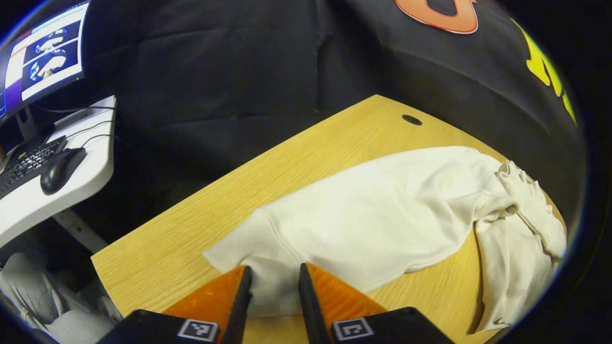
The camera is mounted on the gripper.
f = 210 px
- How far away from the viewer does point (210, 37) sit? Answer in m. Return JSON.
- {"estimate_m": 0.470}
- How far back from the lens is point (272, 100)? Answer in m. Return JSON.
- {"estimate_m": 0.655}
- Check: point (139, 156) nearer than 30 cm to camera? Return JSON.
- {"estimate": false}
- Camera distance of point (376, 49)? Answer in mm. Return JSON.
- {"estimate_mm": 530}
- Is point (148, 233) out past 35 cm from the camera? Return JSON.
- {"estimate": false}
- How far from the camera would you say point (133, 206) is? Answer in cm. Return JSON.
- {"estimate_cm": 67.4}
